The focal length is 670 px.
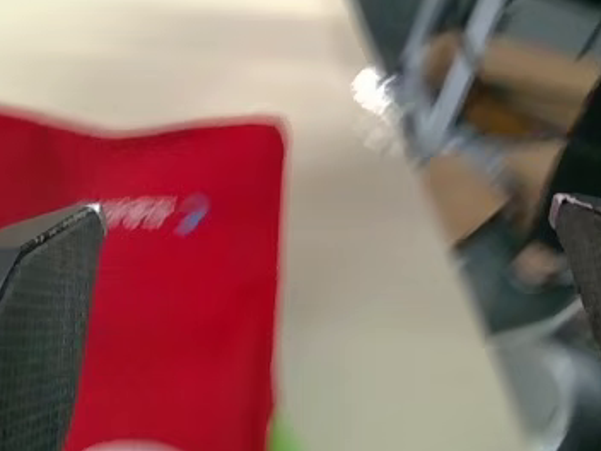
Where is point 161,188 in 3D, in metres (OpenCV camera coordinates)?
(-0.058, -0.015, 0.278)

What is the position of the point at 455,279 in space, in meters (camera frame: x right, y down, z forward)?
(0.070, 0.024, 0.316)

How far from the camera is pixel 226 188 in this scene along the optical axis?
0.284 meters

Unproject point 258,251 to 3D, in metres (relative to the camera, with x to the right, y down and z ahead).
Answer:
(-0.017, 0.010, 0.269)

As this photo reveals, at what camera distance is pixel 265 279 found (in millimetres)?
261

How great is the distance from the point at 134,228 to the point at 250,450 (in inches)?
3.91

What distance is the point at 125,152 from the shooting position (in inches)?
11.17

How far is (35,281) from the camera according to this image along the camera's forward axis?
0.249 feet

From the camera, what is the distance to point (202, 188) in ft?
0.924

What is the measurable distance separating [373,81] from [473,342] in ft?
0.638

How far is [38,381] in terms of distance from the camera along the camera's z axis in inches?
3.03

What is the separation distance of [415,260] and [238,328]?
0.106 meters

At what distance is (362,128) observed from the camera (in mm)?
385

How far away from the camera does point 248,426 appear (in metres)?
0.219

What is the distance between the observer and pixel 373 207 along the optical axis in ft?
1.106
